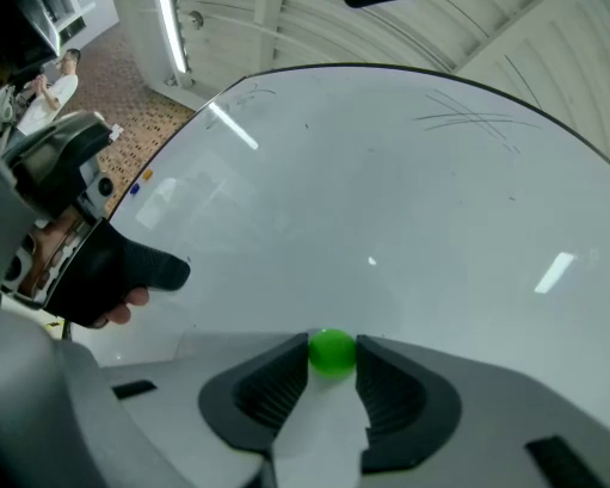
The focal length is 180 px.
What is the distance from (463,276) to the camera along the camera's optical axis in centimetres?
10.3

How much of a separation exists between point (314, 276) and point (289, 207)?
77 millimetres

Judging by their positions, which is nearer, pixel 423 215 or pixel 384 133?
pixel 423 215

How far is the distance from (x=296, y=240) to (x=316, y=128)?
17.5cm

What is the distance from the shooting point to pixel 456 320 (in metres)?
0.09

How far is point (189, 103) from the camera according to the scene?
6.698 ft

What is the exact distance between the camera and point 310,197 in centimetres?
17.8

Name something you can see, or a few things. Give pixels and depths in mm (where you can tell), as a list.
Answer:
- whiteboard (455,216): 125 mm
- small green magnet (332,351)

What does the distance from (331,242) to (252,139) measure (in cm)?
22.5

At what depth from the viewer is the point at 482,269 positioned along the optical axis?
100 millimetres

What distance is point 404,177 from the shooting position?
15.7 cm

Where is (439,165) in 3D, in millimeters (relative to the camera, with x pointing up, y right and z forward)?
(86, 141, 151)

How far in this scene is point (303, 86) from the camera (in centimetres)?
31.4

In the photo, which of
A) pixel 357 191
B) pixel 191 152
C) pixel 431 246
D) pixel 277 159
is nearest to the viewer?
pixel 431 246

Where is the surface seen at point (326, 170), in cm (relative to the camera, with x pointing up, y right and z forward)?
(8.1, 2.2, 18.8)

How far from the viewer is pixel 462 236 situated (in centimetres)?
11.6

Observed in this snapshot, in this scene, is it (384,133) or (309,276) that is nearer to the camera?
(309,276)

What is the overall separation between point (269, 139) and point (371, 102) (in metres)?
0.17
